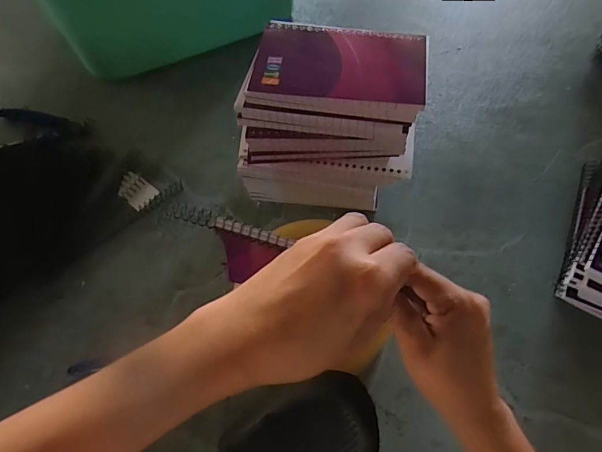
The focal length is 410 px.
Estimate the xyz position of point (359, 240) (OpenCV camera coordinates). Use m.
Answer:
(0.029, 0.007, 0.208)

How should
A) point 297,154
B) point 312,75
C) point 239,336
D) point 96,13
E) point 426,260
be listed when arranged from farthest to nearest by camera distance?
point 96,13 > point 426,260 > point 297,154 > point 312,75 > point 239,336

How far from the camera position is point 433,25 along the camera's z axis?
1.855 feet

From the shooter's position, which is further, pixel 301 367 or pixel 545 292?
pixel 545 292

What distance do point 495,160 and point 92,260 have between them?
438mm

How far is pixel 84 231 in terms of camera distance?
0.41m

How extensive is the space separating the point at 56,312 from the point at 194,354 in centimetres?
26.1

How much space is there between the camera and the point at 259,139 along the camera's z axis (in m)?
0.34

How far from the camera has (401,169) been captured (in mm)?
350

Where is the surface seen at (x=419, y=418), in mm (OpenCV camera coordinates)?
(95, 155, 328)

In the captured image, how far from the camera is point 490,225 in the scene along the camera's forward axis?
0.41 metres

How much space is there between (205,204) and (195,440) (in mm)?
223

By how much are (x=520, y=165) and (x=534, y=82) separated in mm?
135

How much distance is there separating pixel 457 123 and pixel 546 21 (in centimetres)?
24.1

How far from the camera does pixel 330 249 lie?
7.76 inches

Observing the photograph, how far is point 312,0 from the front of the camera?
0.61 m

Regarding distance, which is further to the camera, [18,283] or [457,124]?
[457,124]

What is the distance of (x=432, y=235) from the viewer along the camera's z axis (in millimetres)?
408

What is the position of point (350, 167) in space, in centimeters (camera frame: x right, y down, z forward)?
(4.3, -5.1, 35.8)

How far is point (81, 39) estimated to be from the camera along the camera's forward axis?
465mm

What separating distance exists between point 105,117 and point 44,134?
6.9 cm

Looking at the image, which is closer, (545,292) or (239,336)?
(239,336)

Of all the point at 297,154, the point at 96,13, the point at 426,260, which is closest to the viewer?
the point at 297,154
